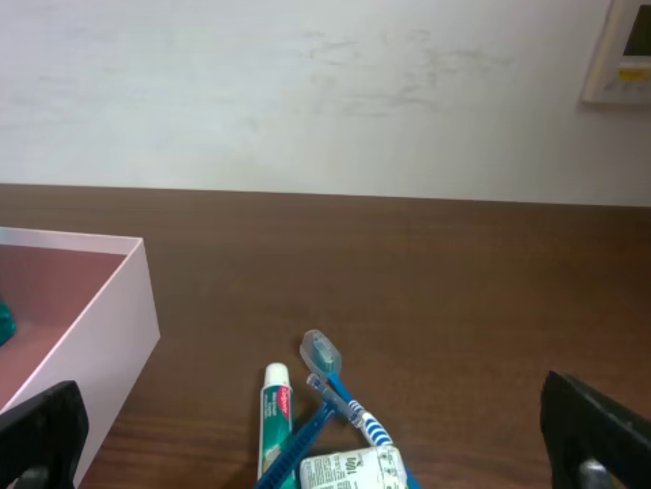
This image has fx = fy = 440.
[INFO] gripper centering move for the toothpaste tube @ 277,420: 12 mm left, 137 mm down
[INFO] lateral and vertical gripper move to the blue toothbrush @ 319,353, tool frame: 16 mm right, 135 mm down
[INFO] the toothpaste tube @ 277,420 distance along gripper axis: 126 mm
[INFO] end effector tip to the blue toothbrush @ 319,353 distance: 231 mm
